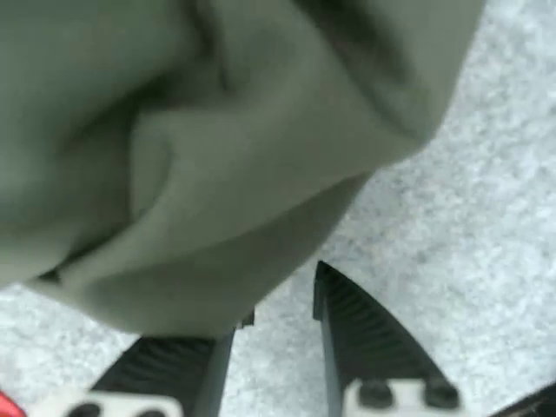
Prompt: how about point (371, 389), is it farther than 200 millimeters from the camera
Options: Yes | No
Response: No

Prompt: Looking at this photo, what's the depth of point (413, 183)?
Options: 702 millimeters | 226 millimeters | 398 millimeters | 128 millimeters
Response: 128 millimeters

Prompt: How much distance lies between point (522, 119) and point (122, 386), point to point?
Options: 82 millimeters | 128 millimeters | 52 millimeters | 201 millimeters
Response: 128 millimeters

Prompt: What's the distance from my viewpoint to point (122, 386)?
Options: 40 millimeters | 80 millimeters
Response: 80 millimeters

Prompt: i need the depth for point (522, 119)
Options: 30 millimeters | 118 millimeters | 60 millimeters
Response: 118 millimeters

